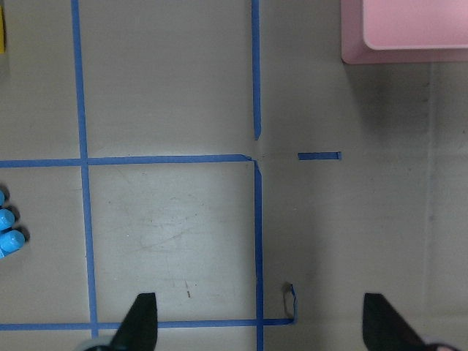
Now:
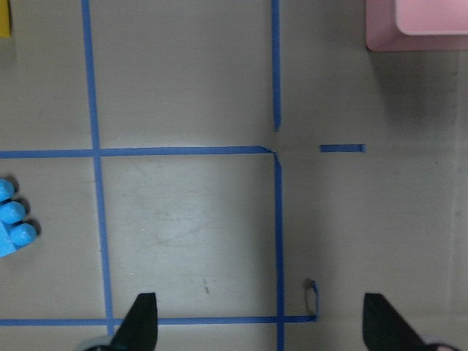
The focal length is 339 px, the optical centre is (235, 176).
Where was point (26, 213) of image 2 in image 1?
[15, 221]
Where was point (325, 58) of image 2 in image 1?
[301, 70]
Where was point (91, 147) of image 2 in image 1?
[79, 156]
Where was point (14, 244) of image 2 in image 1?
[3, 250]
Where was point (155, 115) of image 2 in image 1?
[139, 125]
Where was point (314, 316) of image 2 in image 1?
[293, 319]
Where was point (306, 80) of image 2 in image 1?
[283, 91]
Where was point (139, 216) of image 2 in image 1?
[124, 222]
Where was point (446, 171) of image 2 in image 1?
[420, 178]
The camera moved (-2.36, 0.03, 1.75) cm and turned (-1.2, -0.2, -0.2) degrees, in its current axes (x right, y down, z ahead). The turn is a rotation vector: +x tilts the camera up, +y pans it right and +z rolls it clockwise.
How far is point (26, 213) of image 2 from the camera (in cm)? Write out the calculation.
Match in image 1: (15, 221)
Lens distortion: small
Corrected for the turn = (15, 221) rotated by (1.2, 0.2, 0.2) degrees = (17, 213)
Shift in x = 17 − 26 = -9 px, too small to triangulate
Depth ≈ 45.9 cm
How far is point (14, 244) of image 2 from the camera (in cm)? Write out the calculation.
Match in image 1: (3, 250)
Lens distortion: small
Corrected for the turn = (3, 250) rotated by (1.2, 0.2, 0.2) degrees = (5, 242)
Shift in x = 5 − 14 = -9 px, too small to triangulate
Depth ≈ 43.7 cm
